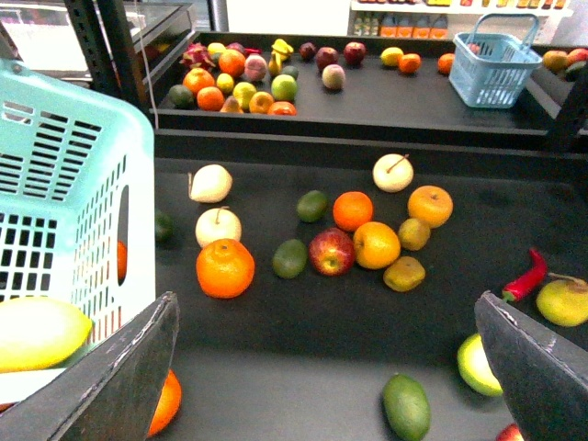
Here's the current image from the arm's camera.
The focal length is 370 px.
required TCP move to reach the lemon at (41, 333) (cm; count right and up and forward as positive):
(-25.0, -19.4, +17.2)
